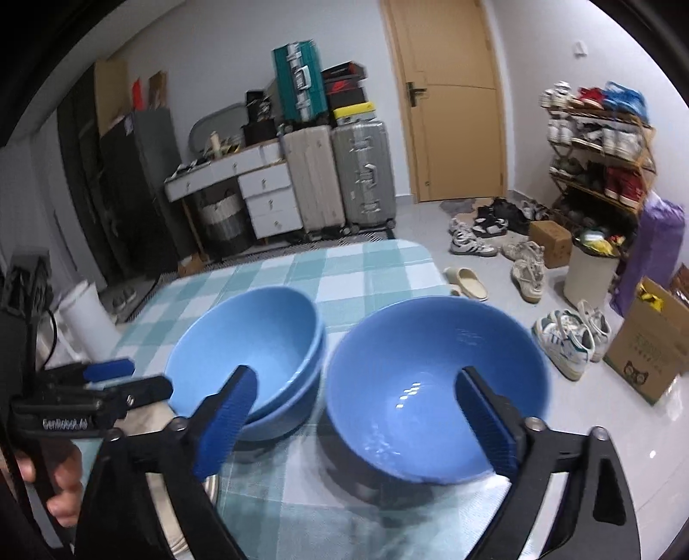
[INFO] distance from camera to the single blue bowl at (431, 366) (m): 0.28
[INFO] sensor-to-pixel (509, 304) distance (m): 1.08
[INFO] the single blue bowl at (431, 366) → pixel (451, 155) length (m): 2.63
